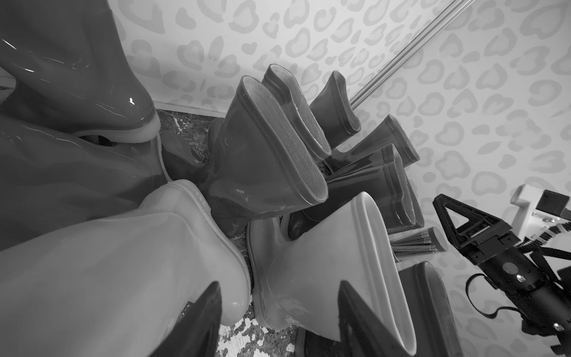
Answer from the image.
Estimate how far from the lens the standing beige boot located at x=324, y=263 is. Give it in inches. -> 10.8in
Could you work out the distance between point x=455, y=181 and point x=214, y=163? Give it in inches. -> 29.5in
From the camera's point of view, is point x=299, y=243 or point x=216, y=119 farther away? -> point x=216, y=119
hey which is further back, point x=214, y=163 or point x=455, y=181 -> point x=455, y=181
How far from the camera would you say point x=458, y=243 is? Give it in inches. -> 12.4in
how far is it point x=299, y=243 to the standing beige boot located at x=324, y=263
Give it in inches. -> 2.6in
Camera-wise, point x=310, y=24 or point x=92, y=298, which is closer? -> point x=92, y=298
